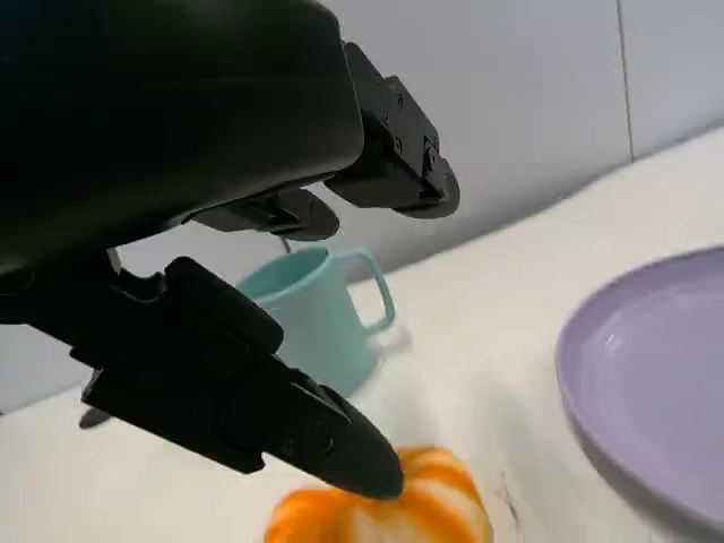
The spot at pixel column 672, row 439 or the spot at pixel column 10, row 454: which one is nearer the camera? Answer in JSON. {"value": "spot at pixel column 672, row 439"}
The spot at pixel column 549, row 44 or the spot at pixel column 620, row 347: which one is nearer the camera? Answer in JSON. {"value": "spot at pixel column 620, row 347"}
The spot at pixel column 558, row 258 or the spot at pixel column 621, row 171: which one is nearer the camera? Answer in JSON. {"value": "spot at pixel column 558, row 258"}
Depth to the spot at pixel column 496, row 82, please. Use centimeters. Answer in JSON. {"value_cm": 46.5}
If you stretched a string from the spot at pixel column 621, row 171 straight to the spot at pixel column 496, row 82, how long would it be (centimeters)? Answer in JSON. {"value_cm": 20.0}
